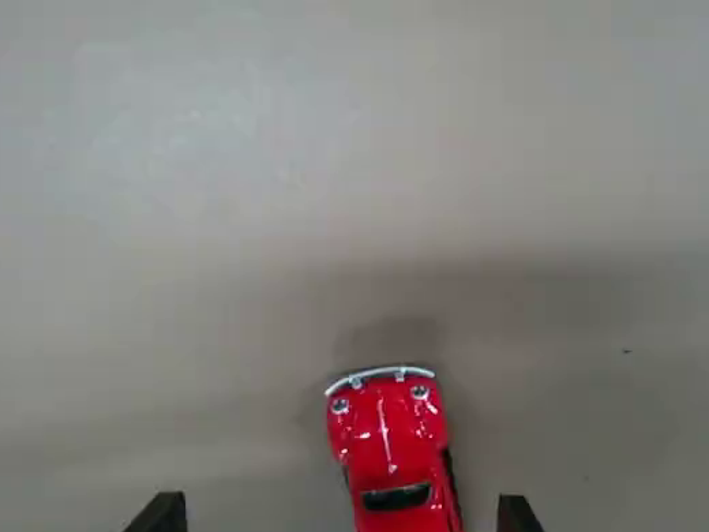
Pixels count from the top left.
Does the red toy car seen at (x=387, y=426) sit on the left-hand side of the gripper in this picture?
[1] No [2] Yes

1

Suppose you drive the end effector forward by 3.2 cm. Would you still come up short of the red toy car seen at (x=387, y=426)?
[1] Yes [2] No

1

